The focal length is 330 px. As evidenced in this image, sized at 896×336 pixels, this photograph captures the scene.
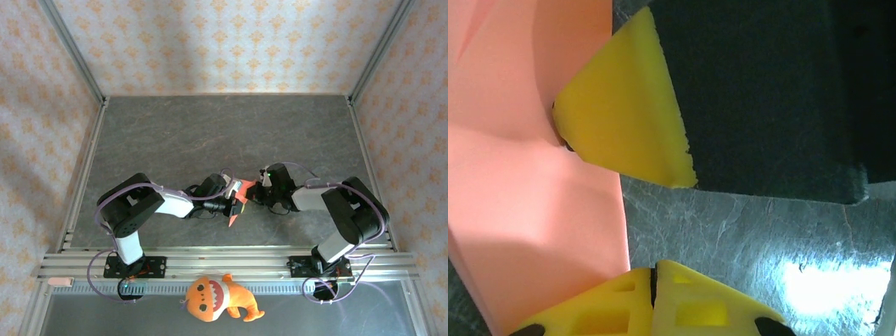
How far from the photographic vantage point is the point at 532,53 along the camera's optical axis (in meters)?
0.08

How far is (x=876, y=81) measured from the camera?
2.49 inches

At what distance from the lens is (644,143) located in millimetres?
66

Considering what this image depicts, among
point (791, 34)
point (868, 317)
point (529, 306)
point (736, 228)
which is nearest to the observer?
point (791, 34)

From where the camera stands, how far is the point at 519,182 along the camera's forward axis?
78mm

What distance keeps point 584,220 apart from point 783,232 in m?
0.10

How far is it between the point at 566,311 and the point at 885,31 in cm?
8.1

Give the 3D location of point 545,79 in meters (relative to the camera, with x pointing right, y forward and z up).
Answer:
(-0.033, 0.083, 0.023)

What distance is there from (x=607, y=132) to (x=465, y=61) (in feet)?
0.12

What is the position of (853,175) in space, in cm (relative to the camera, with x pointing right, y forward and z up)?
(3.4, 6.4, -0.1)

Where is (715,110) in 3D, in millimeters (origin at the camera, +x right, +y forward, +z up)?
(8, 60, 11)

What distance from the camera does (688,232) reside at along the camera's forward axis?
0.374ft

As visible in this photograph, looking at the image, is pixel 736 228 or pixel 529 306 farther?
pixel 736 228

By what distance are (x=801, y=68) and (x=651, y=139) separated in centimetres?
2.9

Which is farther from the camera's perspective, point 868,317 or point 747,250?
point 868,317

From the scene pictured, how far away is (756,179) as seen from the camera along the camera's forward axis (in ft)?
0.21

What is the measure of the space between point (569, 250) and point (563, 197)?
1.4cm

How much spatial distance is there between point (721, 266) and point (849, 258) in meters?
0.10

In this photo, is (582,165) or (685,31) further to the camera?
(582,165)

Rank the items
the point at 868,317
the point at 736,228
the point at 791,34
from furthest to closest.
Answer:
the point at 868,317 → the point at 736,228 → the point at 791,34

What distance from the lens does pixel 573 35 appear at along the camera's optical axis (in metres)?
0.09

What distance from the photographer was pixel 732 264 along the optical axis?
0.13 meters

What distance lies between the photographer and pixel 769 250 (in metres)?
0.14
